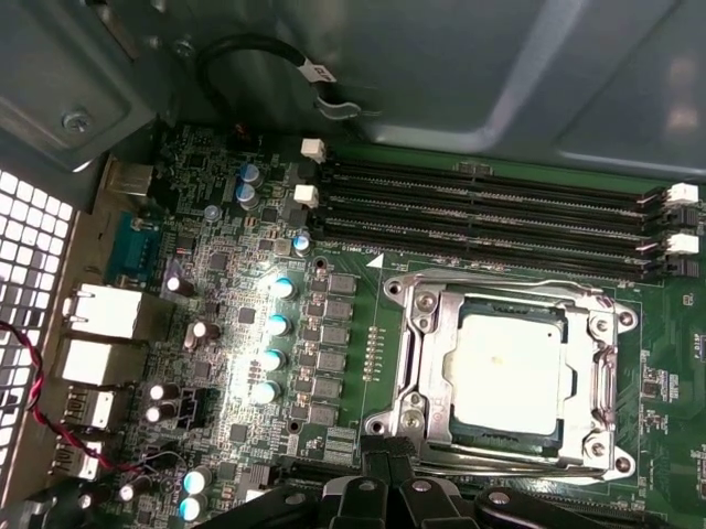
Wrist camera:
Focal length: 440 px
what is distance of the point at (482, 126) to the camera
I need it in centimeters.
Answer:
17.6 centimeters
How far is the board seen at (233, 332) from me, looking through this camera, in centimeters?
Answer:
17.9 centimeters
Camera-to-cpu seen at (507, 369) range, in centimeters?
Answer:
16.6 centimeters
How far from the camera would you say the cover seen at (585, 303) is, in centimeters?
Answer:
17.3 centimeters
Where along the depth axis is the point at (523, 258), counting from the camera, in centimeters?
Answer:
18.0 centimeters
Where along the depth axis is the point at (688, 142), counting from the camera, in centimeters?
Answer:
16.2 centimeters
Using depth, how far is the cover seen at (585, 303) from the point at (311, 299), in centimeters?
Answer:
11.0 centimeters
